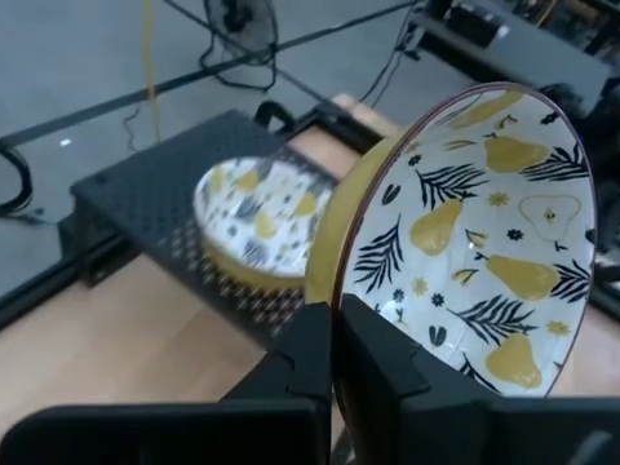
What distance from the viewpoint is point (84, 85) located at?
6.256ft

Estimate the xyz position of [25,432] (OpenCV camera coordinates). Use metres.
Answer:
(-0.025, 0.017, 0.034)

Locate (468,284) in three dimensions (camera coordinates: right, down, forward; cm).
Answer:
(6.6, 2.2, 17.7)

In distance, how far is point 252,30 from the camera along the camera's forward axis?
8.340 ft

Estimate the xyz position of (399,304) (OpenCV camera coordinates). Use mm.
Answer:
(34, 28, 164)

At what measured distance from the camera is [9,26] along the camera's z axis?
6.586ft

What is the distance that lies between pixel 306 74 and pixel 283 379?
9.013ft

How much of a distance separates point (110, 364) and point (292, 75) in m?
2.432

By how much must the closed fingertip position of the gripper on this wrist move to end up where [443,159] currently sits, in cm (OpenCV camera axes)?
(4.5, -4.7, 4.9)

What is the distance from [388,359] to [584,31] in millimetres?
1525

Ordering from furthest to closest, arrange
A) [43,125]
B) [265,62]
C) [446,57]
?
[265,62] → [43,125] → [446,57]

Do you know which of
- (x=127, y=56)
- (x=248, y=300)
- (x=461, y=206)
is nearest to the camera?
(x=461, y=206)

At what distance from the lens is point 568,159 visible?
16.2 centimetres

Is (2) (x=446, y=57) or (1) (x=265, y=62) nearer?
(2) (x=446, y=57)

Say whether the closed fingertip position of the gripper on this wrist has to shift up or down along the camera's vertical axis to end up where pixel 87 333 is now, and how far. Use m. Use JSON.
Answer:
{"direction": "down", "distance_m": 0.076}

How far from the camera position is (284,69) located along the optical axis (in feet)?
8.436

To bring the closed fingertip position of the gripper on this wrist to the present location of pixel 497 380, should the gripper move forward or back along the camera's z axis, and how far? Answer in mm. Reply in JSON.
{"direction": "forward", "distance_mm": 55}

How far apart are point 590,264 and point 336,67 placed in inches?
113.26

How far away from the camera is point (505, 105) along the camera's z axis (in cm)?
14.5

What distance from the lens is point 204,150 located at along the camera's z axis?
1.349 ft

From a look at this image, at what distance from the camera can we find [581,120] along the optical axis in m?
0.545

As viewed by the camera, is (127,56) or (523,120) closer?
(523,120)

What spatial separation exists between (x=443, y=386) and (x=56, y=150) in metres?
1.902

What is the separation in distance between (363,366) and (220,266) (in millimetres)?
252

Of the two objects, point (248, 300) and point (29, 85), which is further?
point (29, 85)

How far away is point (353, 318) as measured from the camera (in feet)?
0.295

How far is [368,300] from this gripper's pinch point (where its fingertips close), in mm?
47
